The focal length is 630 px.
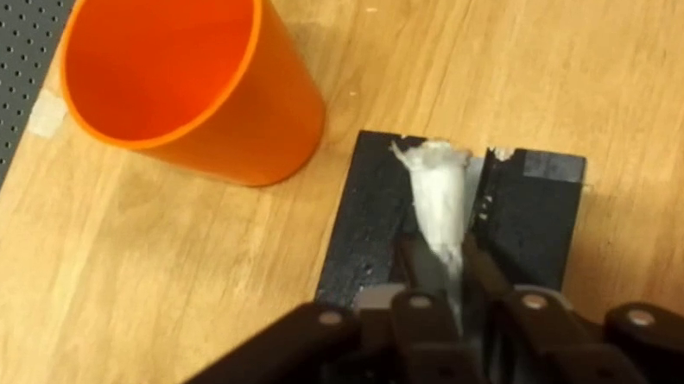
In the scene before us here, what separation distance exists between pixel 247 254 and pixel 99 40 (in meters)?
0.102

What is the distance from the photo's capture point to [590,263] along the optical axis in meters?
0.223

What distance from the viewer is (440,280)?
14.4 centimetres

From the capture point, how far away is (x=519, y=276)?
6.84 inches

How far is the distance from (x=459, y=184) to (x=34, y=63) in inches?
35.82

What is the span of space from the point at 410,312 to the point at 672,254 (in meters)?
0.134

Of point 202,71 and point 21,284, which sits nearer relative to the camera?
point 202,71

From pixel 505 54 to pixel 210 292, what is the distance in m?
0.156

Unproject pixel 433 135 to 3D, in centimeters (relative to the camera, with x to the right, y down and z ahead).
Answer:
(3.7, -2.3, 25.5)

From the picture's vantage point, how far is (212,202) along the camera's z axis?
11.07 inches

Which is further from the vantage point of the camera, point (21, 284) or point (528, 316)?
point (21, 284)

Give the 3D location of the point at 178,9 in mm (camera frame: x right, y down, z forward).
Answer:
(-61, -68, 237)

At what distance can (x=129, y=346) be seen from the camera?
276 mm

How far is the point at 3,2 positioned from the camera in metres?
0.863

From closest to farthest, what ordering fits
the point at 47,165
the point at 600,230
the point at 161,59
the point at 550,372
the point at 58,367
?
the point at 550,372 < the point at 600,230 < the point at 161,59 < the point at 58,367 < the point at 47,165

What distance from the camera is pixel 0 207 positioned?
32.3 centimetres

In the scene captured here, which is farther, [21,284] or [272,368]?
[21,284]

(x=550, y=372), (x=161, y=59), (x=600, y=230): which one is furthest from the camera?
(x=161, y=59)

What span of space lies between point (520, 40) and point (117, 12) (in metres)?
0.153

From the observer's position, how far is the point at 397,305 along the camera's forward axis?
12.7cm

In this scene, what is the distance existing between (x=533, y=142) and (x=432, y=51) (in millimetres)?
58

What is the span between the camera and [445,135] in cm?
25.3

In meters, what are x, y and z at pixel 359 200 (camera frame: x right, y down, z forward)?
(0.006, 0.003, 0.199)
